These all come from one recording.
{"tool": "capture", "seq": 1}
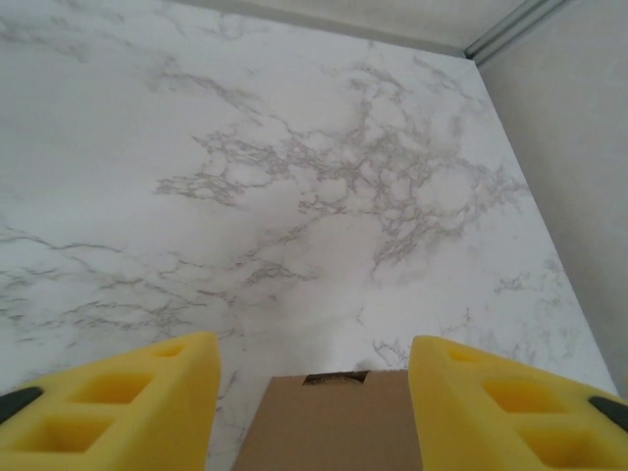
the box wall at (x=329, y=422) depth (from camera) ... 0.185 meters
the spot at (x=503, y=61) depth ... 0.644 meters
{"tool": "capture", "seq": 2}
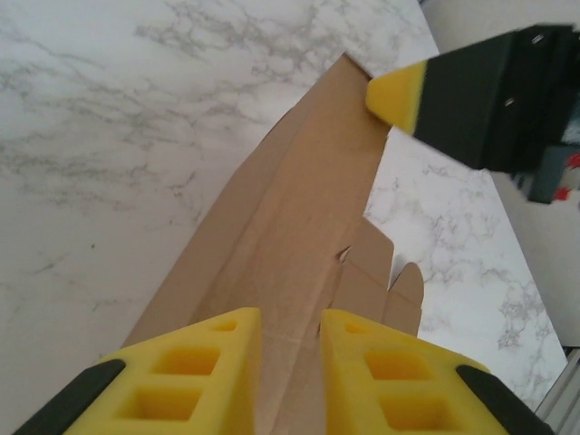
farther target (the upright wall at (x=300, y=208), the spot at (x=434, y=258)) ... the spot at (x=434, y=258)
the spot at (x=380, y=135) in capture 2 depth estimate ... 0.194 meters
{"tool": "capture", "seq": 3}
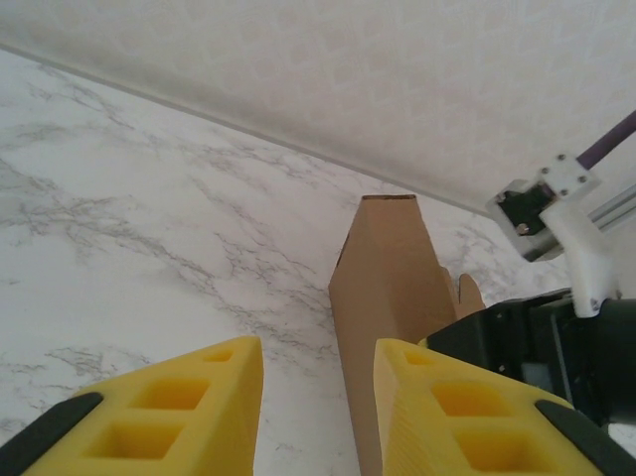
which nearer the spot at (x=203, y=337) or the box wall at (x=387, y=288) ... the box wall at (x=387, y=288)
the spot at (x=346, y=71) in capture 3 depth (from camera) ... 0.509 meters
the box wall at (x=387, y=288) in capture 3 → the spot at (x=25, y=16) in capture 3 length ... 0.502 meters
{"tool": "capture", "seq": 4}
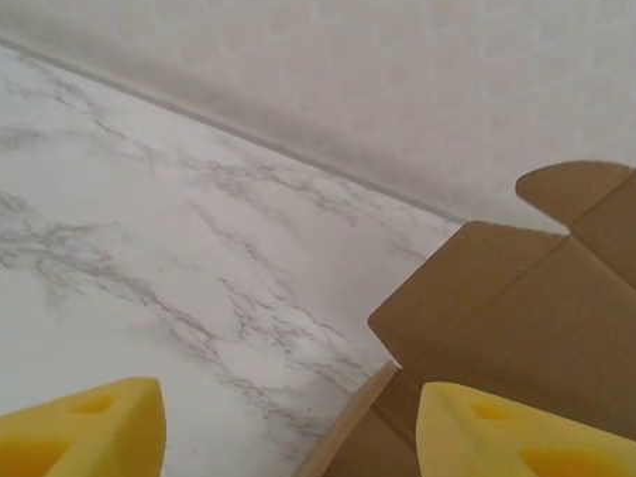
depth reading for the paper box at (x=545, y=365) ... 0.313 meters
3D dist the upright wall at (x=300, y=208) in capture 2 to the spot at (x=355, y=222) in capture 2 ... 0.028 meters
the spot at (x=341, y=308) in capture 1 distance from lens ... 0.325 meters
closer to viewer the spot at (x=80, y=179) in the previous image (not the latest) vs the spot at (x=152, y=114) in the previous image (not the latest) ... the spot at (x=80, y=179) in the previous image (not the latest)
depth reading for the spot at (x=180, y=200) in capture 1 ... 0.275 meters
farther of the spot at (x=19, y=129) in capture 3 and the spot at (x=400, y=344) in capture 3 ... the spot at (x=19, y=129) in capture 3
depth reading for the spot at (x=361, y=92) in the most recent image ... 0.565 meters
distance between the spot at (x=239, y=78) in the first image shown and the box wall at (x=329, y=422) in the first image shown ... 0.287 meters
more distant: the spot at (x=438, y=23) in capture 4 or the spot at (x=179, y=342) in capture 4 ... the spot at (x=438, y=23) in capture 4
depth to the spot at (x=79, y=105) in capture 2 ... 0.267 meters
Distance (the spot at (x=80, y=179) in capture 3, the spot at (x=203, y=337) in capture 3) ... 0.202 meters
